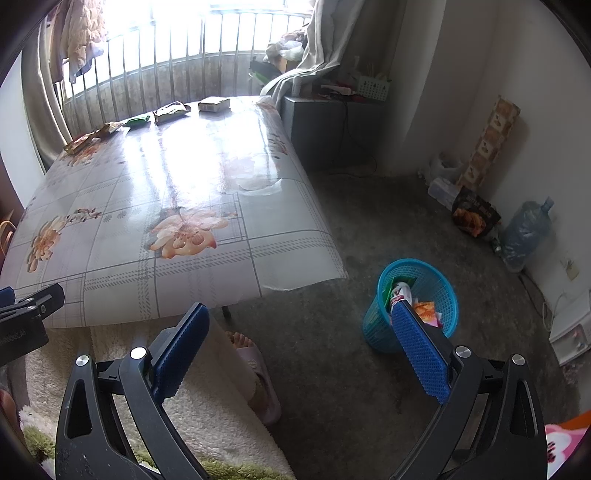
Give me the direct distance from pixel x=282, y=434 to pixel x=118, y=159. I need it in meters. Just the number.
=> 0.781
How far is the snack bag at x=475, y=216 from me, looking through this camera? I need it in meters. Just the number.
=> 0.948
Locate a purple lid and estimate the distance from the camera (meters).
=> Not in this picture
